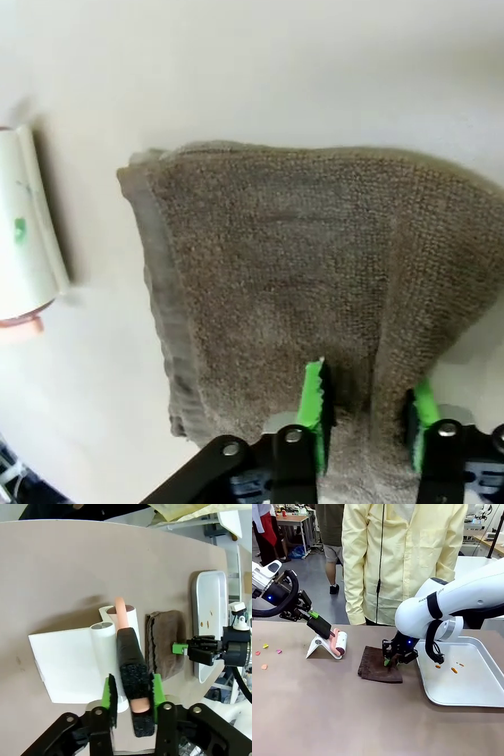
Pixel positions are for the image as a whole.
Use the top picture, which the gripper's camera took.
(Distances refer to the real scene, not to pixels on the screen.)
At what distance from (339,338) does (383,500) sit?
0.255 ft

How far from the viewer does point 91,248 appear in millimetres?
221

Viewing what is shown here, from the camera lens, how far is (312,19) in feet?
0.397

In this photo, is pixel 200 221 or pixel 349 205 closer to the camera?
pixel 349 205

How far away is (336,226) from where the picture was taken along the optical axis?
12.9 cm

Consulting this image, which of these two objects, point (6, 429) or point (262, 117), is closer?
point (262, 117)

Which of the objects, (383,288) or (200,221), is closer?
(383,288)

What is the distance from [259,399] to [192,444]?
0.321ft

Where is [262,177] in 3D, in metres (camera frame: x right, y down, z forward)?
(0.003, -0.025, 0.138)

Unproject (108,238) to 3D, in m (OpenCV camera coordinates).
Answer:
(-0.076, -0.007, 0.209)

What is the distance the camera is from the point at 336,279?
0.133 m

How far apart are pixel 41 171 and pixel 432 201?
0.218m

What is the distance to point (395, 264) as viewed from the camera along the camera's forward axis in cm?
12.2

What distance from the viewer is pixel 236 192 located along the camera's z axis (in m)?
0.145

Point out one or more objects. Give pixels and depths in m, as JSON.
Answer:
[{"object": "cloth", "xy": [311, 267], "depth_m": 0.136}, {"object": "roller", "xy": [6, 232], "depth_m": 0.193}, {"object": "table", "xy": [379, 64], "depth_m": 0.115}]

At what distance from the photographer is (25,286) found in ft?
0.657

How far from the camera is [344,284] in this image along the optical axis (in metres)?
0.132

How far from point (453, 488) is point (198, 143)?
0.466ft
